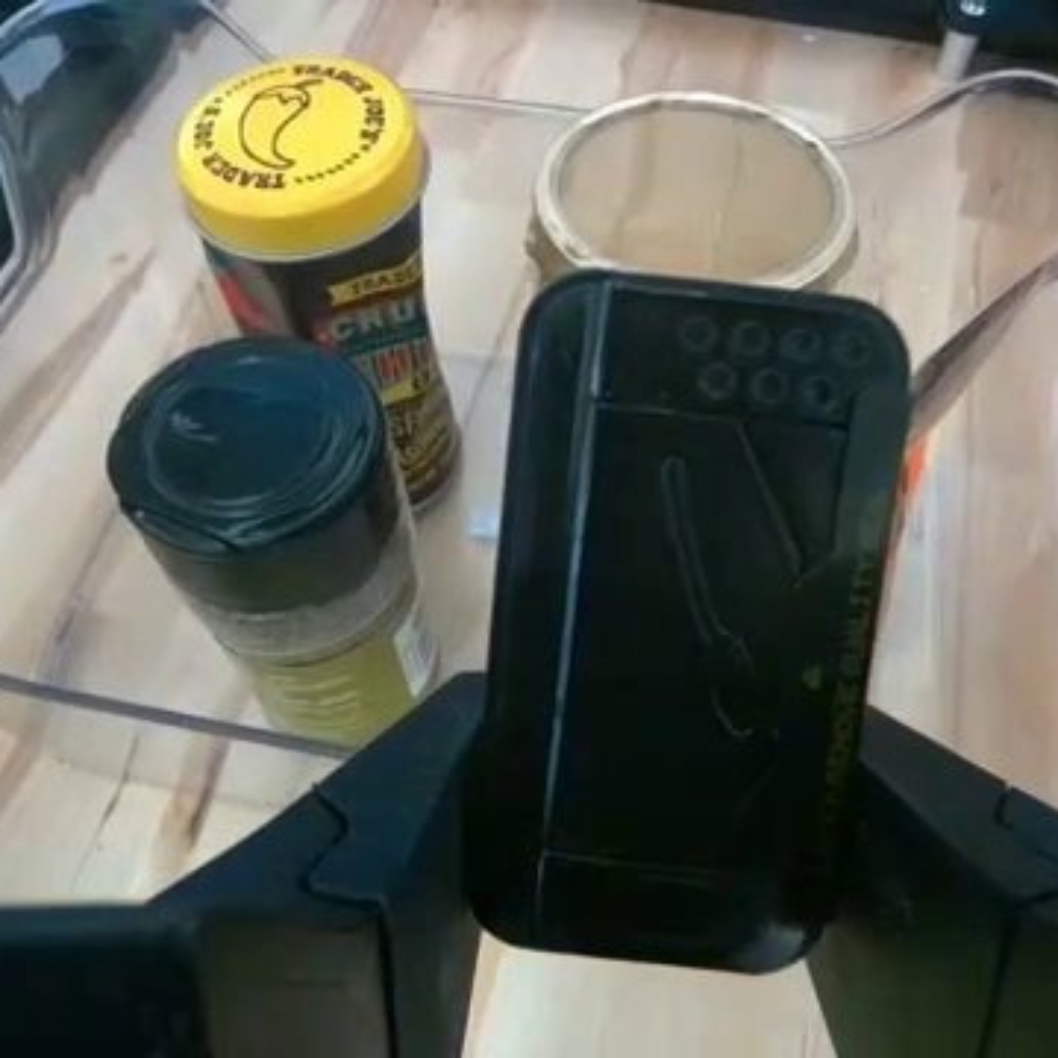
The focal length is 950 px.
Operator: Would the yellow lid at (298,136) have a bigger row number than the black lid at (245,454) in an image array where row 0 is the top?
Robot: No.
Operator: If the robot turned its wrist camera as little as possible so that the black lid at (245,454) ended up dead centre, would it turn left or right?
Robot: Left.
